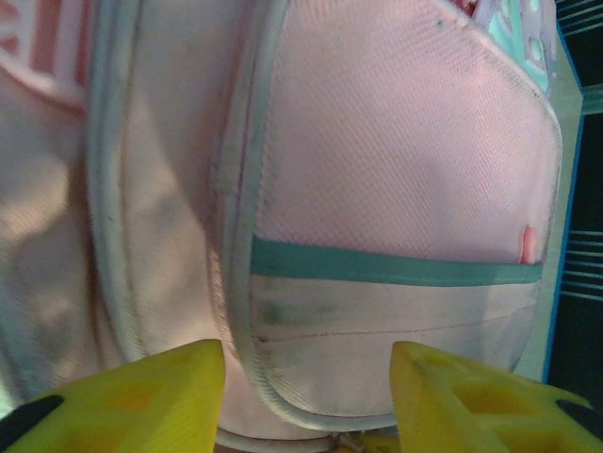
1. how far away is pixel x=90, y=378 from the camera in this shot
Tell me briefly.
Along the camera's viewing axis, pixel x=90, y=378 is 0.07 metres out.
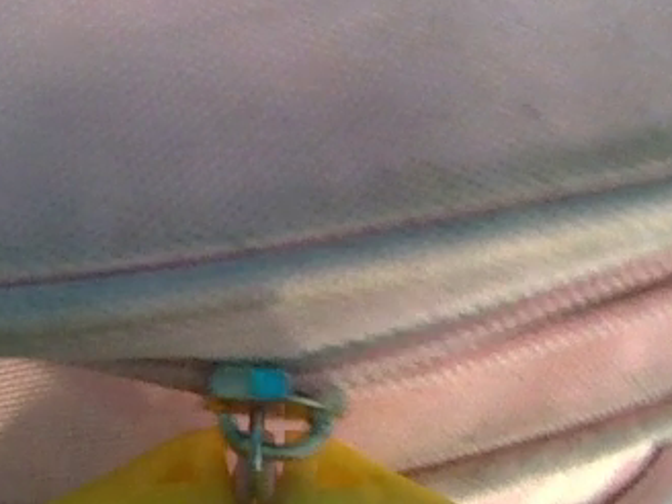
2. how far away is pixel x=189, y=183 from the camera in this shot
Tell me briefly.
Along the camera's viewing axis, pixel x=189, y=183 is 0.09 metres out.
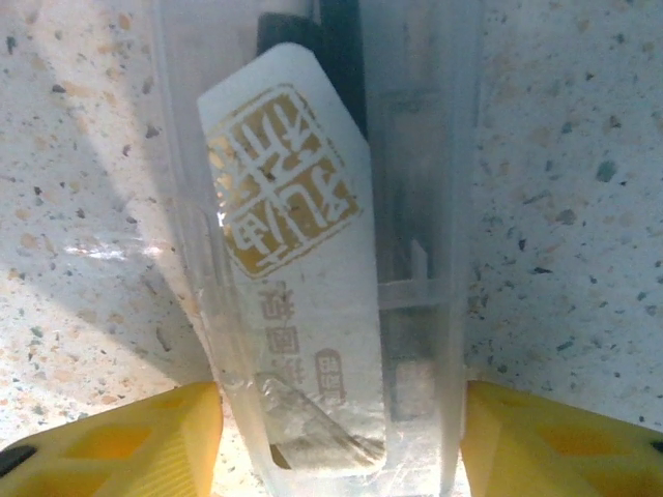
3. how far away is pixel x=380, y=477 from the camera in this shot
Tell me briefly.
Along the camera's viewing axis, pixel x=380, y=477 is 0.10 metres out.
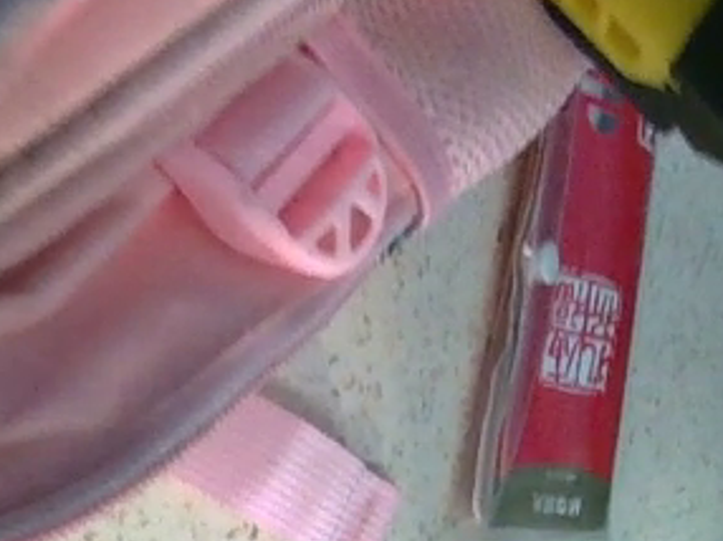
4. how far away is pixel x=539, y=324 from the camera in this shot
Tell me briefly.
Along the camera's viewing axis, pixel x=539, y=324 is 0.30 metres out.
